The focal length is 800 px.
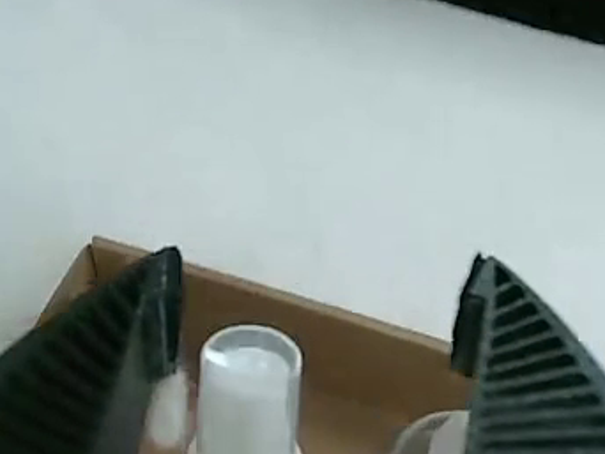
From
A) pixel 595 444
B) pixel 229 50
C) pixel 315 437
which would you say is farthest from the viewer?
pixel 229 50

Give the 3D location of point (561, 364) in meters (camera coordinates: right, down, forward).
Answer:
(0.032, 0.017, 0.105)

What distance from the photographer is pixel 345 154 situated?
397 millimetres

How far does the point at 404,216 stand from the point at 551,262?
6.5cm

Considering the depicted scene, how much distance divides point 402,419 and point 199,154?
6.35 inches

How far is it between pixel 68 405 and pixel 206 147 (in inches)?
12.07

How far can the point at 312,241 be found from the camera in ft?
1.194

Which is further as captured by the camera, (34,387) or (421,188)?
(421,188)

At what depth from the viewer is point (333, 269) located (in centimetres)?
35.4

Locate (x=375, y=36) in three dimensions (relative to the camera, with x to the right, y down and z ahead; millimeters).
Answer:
(42, -108, 453)

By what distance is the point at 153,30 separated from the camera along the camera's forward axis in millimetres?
455

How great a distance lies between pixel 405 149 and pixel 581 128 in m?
0.088

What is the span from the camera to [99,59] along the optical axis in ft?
1.442

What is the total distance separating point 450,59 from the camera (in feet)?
1.448

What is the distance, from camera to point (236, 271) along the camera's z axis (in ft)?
1.158

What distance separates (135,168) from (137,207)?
0.082ft

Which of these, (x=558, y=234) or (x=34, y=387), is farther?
(x=558, y=234)

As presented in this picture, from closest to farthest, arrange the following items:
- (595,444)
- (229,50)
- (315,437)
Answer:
(595,444)
(315,437)
(229,50)

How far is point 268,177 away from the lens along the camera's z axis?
0.387m

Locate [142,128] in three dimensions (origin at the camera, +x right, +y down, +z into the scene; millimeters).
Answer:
(-82, -51, 406)

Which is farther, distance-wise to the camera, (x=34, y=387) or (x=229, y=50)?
(x=229, y=50)

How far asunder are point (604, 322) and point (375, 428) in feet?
0.349

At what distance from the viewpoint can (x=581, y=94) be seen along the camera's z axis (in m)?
0.424
